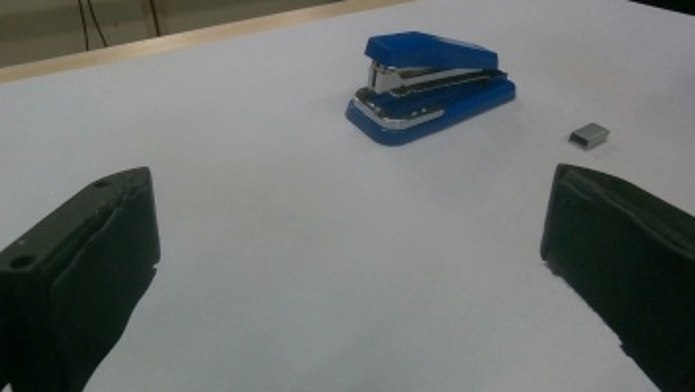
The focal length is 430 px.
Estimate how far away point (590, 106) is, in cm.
32.5
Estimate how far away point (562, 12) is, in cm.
49.3
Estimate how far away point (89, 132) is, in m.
0.30
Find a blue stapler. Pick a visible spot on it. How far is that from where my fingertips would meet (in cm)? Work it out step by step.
Where the fingertips would meet: pixel (343, 185), depth ≈ 11.4 cm
Blue stapler: pixel (437, 83), depth ≈ 29.9 cm
Forward = object depth - fingertip depth = 29.9 - 11.4 = 18.5 cm
Right of the fingertips ≈ 8.2 cm
Down from the fingertips ≈ -5.9 cm
Distance = √(forward² + right² + down²) = √(18.5² + 8.2² + (-5.9)²) = 21.1 cm
